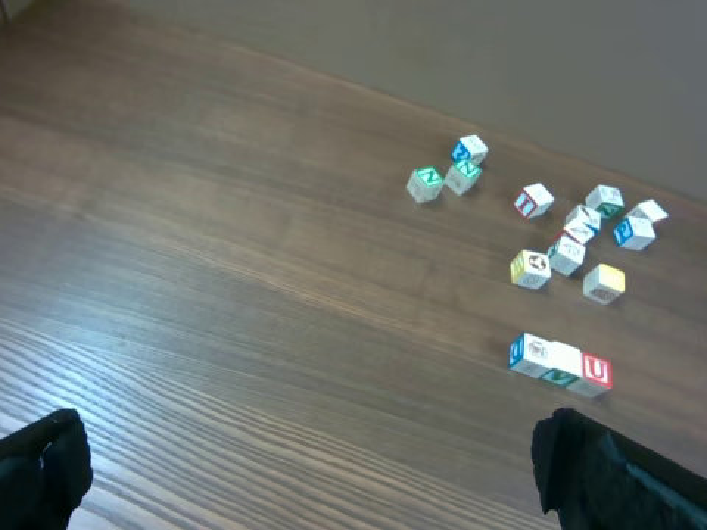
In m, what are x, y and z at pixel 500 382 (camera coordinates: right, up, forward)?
(0.143, -0.115, 0.481)

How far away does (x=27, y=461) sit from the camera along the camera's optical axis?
0.239ft

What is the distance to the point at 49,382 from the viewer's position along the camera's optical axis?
37.6 centimetres

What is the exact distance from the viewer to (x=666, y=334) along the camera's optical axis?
1.865ft

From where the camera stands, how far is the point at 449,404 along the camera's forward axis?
45.4 cm

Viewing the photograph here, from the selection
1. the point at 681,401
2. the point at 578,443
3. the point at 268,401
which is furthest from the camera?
the point at 681,401

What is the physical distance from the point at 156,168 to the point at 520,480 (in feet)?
1.601

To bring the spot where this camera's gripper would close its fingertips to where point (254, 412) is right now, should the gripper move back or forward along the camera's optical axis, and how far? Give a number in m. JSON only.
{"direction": "forward", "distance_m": 0.310}

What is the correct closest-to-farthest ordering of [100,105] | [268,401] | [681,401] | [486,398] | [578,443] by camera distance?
[578,443]
[268,401]
[486,398]
[681,401]
[100,105]

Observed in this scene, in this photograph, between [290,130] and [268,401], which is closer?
[268,401]

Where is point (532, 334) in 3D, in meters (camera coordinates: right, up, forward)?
(0.189, -0.074, 0.522)

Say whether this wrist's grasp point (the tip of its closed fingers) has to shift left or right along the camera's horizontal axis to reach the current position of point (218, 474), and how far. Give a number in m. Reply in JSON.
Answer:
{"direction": "left", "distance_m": 0.099}

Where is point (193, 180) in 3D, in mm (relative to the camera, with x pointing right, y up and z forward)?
(-182, 97, 533)

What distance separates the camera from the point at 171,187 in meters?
0.518

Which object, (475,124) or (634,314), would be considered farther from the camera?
(475,124)

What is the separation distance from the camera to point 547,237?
2.007ft

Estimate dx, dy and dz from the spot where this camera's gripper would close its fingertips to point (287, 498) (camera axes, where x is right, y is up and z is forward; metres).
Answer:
(-0.044, -0.152, 0.280)

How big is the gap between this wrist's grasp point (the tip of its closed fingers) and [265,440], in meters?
0.328

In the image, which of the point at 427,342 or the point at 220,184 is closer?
the point at 427,342

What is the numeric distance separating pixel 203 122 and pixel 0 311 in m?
0.315

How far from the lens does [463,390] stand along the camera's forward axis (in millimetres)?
466

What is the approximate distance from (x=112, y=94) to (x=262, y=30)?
23.6cm

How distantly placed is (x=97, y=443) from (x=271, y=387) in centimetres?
14.5

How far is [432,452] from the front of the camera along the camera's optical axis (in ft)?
1.394

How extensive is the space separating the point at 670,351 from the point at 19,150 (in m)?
0.757

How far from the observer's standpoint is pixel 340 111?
660 mm

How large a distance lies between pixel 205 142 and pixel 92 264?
209 mm
